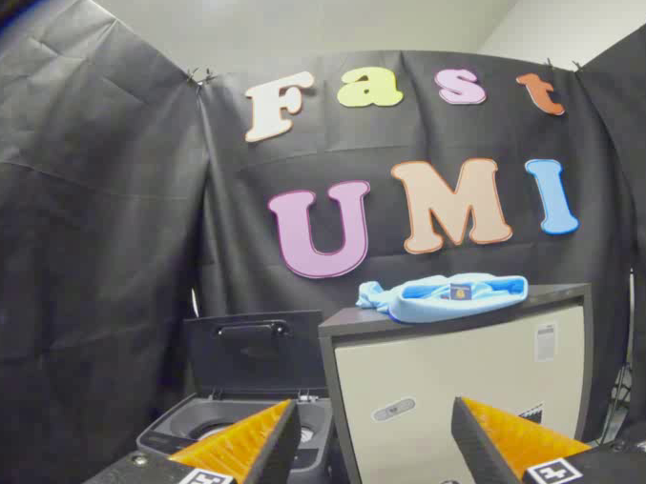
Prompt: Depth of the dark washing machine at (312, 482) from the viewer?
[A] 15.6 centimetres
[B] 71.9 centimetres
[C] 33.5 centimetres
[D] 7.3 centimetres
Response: [C] 33.5 centimetres

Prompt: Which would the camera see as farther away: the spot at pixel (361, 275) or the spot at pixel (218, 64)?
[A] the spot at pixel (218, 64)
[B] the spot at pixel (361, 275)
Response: [A] the spot at pixel (218, 64)

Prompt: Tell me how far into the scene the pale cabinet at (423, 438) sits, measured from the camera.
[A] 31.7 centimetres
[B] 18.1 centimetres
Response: [A] 31.7 centimetres

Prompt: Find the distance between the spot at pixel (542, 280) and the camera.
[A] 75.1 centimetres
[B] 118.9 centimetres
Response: [A] 75.1 centimetres

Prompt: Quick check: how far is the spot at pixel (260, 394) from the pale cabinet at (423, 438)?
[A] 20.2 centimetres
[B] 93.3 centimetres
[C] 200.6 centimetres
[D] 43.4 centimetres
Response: [D] 43.4 centimetres

